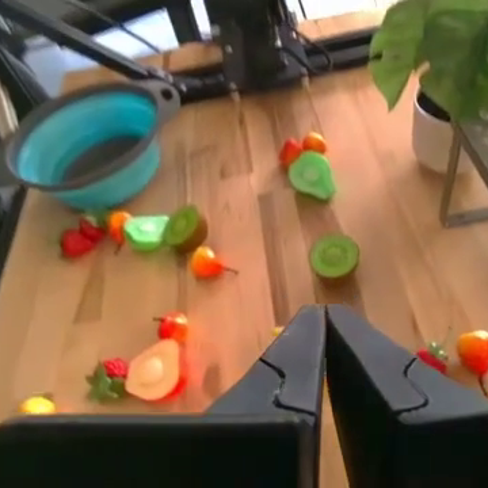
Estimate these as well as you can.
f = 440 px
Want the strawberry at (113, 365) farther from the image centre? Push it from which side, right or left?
right

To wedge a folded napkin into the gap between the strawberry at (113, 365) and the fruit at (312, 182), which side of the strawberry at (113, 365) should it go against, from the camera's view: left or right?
right

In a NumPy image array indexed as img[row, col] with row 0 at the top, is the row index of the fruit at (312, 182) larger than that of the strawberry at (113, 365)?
no

